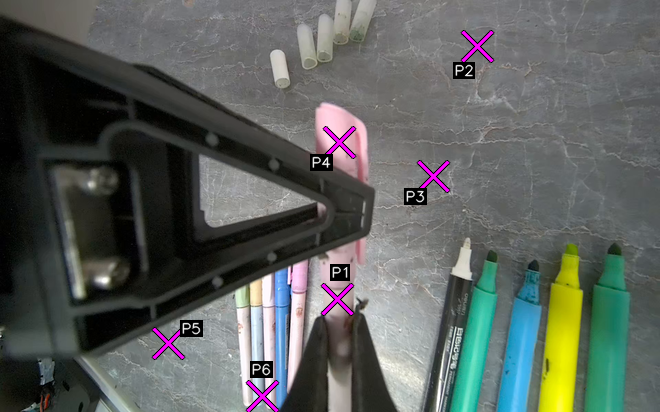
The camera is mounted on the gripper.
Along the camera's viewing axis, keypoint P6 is 8 inches out.
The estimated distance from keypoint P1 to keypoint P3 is 6 inches.
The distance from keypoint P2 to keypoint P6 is 13 inches.
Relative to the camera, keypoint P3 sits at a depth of 7 inches.
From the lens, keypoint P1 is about 3 inches away.
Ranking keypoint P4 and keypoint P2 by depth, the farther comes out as keypoint P2.
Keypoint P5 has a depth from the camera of 10 inches.
